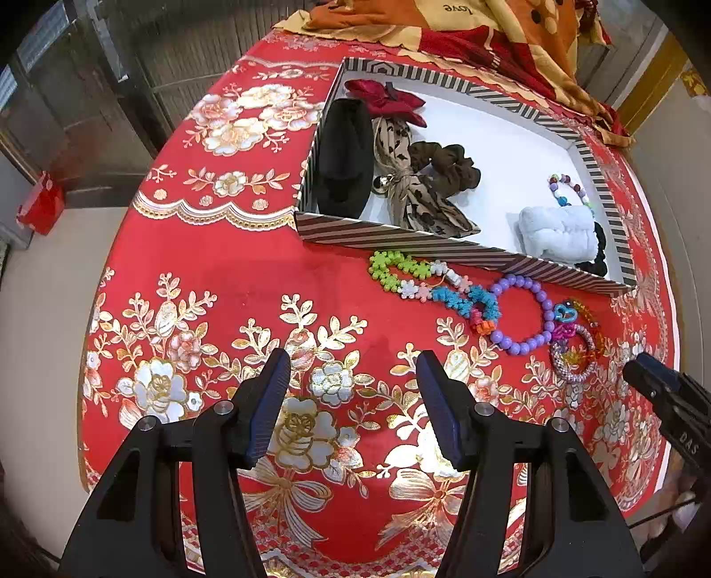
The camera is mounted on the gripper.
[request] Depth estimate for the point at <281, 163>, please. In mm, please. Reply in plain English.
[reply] Looking through the camera, the point at <281, 163> is about 212 millimetres away.
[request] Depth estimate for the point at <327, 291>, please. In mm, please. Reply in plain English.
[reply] Looking through the camera, the point at <327, 291> is about 180 millimetres away.
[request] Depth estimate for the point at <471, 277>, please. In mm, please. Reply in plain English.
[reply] Looking through the camera, the point at <471, 277> is about 188 millimetres away.
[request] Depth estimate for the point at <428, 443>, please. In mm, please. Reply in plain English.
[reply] Looking through the camera, the point at <428, 443> is about 154 millimetres away.
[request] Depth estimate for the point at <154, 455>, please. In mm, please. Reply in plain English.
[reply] Looking through the camera, the point at <154, 455> is about 51 millimetres away.
